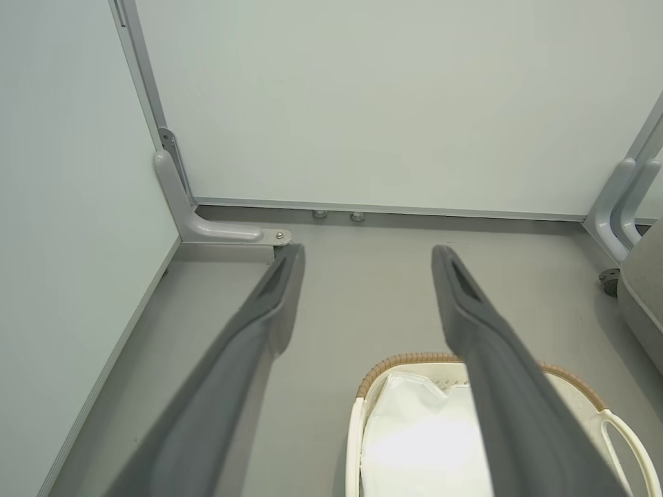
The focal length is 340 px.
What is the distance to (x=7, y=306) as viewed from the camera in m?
0.325

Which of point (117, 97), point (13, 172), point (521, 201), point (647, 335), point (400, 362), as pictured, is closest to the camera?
point (13, 172)

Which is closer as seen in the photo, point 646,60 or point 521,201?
point 646,60

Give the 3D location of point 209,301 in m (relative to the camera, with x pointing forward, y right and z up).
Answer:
(0.661, -0.227, -0.100)

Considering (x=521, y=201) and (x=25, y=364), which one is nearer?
(x=25, y=364)

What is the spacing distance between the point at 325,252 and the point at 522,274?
44.3 cm

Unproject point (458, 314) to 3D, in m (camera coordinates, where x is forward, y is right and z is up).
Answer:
(0.079, 0.031, -0.016)

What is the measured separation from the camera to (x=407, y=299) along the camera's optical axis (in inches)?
26.33

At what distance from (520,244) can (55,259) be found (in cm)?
87.2

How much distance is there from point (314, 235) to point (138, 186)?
15.13 inches

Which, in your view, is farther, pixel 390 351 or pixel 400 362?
pixel 390 351

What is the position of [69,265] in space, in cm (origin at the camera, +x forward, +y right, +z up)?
(39.9, -29.5, -1.9)

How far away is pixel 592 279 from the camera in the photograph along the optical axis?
71.4cm

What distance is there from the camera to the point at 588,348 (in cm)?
58.7

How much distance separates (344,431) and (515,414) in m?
0.494

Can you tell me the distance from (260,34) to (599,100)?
2.065 feet

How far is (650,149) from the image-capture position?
0.650 metres

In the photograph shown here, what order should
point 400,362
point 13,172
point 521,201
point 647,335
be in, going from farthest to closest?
point 521,201 → point 647,335 → point 400,362 → point 13,172

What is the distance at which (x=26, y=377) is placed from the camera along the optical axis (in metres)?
0.349

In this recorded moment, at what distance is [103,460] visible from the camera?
18.41 inches

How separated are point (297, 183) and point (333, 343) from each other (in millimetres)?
343

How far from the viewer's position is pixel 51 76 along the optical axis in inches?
13.71

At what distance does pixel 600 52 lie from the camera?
531 millimetres
